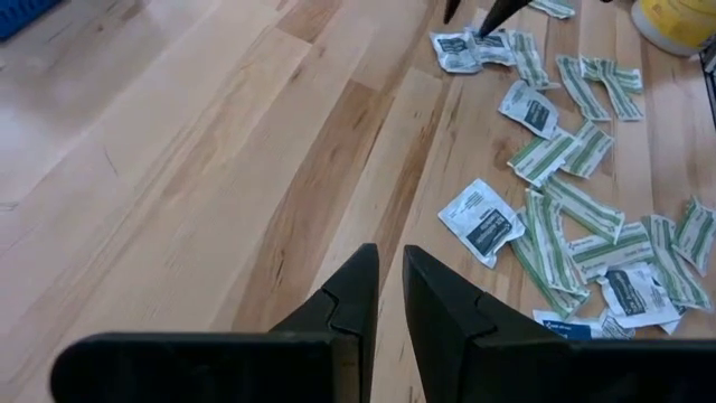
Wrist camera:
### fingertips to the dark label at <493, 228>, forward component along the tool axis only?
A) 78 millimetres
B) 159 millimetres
B

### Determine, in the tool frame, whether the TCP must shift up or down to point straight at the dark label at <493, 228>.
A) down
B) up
A

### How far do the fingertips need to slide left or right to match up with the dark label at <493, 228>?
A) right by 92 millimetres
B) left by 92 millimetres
A

